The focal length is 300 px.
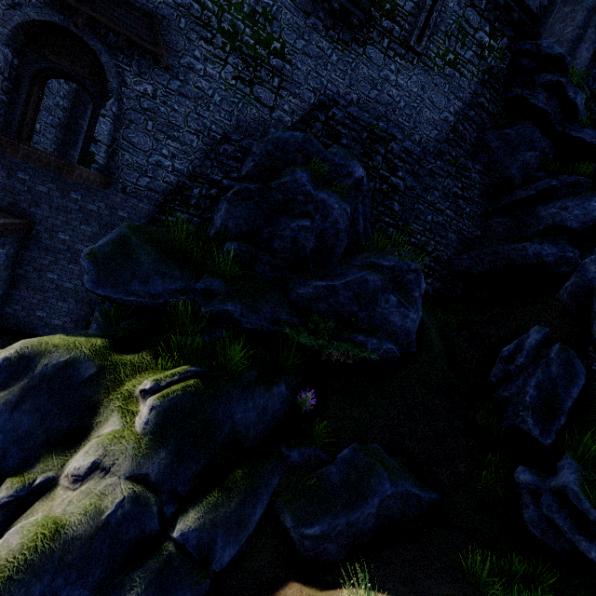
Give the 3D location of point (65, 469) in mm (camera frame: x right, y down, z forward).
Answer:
(-3630, 2685, 4656)

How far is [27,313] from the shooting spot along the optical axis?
10812 millimetres

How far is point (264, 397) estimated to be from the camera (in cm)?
650

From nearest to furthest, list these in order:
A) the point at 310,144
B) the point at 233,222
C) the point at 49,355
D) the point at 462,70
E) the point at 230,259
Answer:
the point at 49,355 → the point at 230,259 → the point at 233,222 → the point at 310,144 → the point at 462,70

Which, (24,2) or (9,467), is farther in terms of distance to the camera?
(24,2)

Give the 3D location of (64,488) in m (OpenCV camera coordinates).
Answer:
(-3.53, 2.88, 4.51)

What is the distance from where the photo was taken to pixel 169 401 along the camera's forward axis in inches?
207

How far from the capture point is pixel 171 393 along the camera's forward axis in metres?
5.30

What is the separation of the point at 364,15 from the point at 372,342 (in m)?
12.4

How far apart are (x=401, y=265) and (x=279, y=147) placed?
5.69 m

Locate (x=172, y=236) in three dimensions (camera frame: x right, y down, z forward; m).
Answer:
(-3.41, -1.68, 8.10)

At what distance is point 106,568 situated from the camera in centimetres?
403

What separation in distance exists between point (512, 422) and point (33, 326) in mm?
16047

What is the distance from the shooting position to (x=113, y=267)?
7.13 metres

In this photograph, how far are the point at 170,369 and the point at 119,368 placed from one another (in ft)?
2.97

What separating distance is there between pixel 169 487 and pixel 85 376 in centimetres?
245

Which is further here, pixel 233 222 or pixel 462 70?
pixel 462 70

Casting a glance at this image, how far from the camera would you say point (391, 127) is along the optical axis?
12898 mm

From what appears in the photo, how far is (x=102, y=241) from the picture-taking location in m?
7.85

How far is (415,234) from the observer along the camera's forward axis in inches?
549

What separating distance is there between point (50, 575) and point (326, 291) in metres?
7.18

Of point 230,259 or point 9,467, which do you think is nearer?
point 9,467

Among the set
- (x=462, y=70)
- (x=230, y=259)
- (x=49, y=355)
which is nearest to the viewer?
(x=49, y=355)
